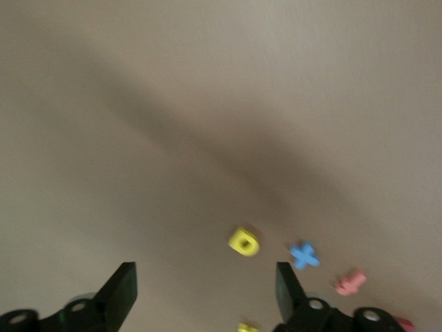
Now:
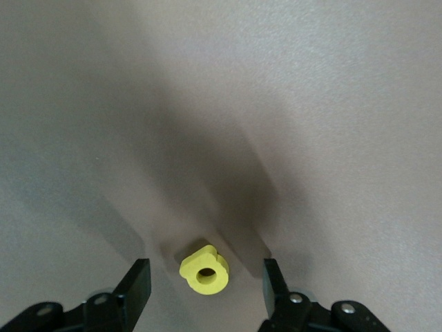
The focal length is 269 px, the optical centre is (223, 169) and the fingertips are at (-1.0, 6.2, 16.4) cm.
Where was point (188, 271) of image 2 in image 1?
[233, 242]
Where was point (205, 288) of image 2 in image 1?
[245, 252]
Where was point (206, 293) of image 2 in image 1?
[246, 255]
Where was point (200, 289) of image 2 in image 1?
[242, 252]
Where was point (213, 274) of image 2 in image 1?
[249, 244]
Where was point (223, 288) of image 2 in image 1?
[257, 253]
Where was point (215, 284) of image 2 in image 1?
[251, 250]
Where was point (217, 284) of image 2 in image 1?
[252, 248]
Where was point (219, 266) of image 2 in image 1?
[250, 238]
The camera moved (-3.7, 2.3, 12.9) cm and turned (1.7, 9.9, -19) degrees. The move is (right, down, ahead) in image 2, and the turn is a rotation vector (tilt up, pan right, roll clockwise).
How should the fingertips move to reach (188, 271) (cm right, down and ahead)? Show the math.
In image 1: (233, 242)
Lens distortion: small, but the point shifts too little to triangulate reliably
Depth by eye ≈ 14.7 cm
Right of the camera = (x − centre x) × depth ÷ focal length = (188 − 223) × 14.7 ÷ 269 = -1.9 cm
Down from the camera = (y − centre y) × depth ÷ focal length = (271 − 169) × 14.7 ÷ 269 = 5.6 cm
Offset = (right, down, depth) − fingertips = (-1.9, 5.6, 14.7) − (-1.0, 6.2, 16.4) = (-0.9, -0.6, -1.7) cm
Is that point where the fingertips would close? yes
